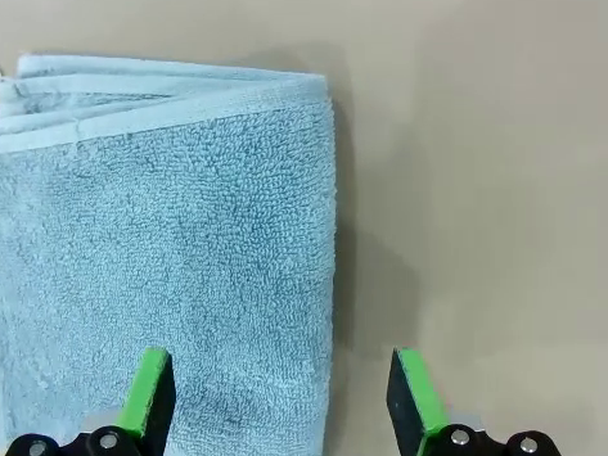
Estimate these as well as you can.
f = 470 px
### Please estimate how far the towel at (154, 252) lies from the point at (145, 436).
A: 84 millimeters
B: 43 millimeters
A: 84 millimeters

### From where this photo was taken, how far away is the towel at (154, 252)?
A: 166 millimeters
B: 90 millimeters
A: 166 millimeters

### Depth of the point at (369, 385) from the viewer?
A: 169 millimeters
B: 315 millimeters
A: 169 millimeters

